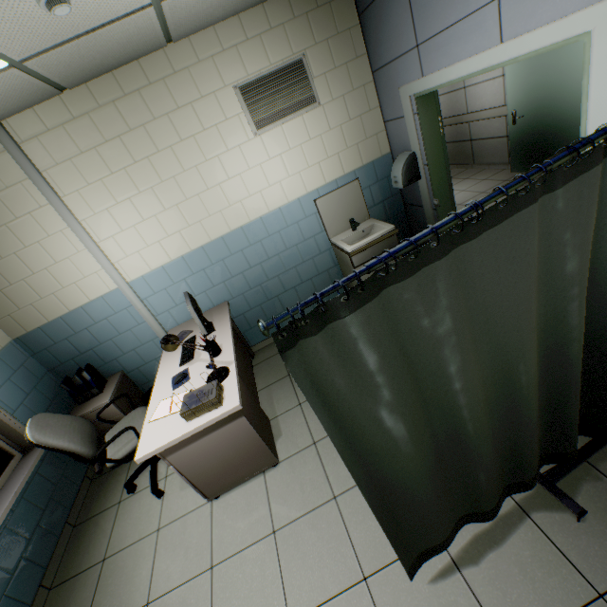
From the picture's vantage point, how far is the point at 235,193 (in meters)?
3.36

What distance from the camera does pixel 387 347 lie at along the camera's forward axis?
3.11 feet

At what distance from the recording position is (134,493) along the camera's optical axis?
3.01m

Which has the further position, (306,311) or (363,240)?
(306,311)

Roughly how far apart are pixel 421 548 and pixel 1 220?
4.27 m

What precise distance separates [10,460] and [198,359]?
2.00 meters

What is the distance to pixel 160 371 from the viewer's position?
2.98m

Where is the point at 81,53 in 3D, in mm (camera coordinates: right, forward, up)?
(-1610, 2197, 1809)

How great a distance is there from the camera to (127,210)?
315 cm

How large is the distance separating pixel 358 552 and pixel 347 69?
4.21 m

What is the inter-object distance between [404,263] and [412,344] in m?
0.31

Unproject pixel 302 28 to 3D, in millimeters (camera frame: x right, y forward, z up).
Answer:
(-14, 2941, 2661)

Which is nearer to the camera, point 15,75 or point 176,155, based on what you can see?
point 15,75

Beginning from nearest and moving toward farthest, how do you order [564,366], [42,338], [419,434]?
[419,434] → [564,366] → [42,338]

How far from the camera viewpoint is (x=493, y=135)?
596 centimetres

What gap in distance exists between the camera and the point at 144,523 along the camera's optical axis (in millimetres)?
2688

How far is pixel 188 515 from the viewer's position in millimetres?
2580

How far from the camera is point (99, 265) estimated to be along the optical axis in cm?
329

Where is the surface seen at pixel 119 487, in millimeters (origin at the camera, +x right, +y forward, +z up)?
(-1900, 3143, -1910)

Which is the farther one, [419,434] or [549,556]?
[549,556]

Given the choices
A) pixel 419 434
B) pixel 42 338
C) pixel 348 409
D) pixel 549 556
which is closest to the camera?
pixel 348 409

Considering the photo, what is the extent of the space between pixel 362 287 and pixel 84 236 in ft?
11.1

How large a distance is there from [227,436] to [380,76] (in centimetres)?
373
